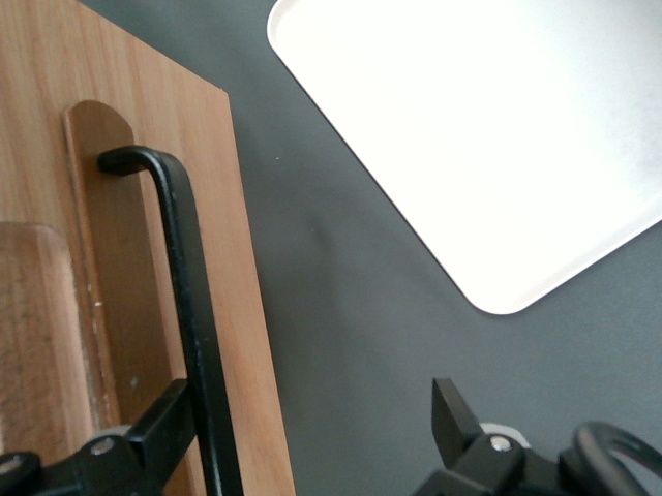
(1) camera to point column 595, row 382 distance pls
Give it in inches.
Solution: 13.4 in.
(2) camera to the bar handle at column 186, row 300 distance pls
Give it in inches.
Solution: 5.5 in.
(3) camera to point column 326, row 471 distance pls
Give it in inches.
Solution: 16.8 in.
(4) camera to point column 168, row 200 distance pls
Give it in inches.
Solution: 5.6 in.
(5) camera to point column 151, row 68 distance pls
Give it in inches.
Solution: 8.2 in.
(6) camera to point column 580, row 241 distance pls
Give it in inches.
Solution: 13.3 in.
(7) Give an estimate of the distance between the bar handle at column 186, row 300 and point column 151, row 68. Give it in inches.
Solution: 5.5 in.
